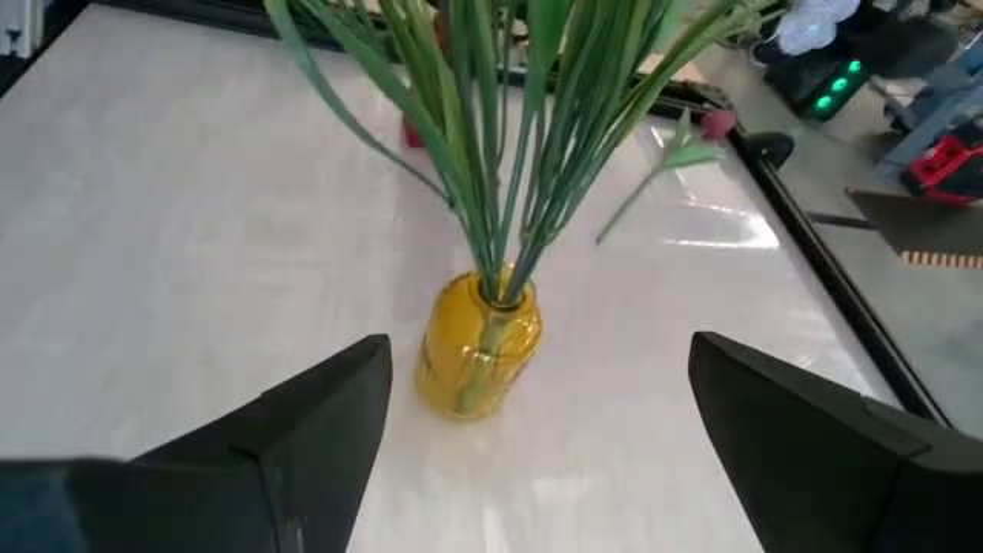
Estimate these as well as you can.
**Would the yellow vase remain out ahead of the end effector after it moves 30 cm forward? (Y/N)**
N

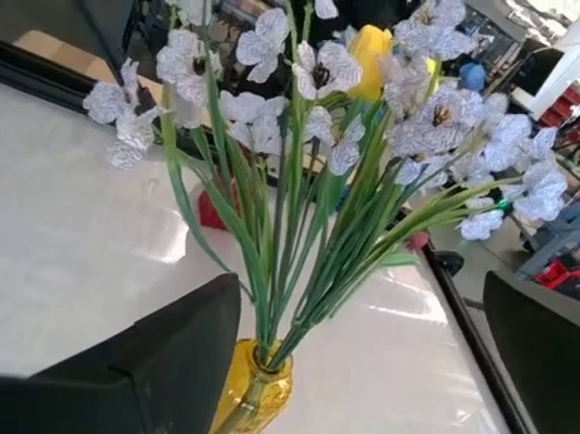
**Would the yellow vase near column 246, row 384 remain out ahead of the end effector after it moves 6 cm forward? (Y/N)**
Y

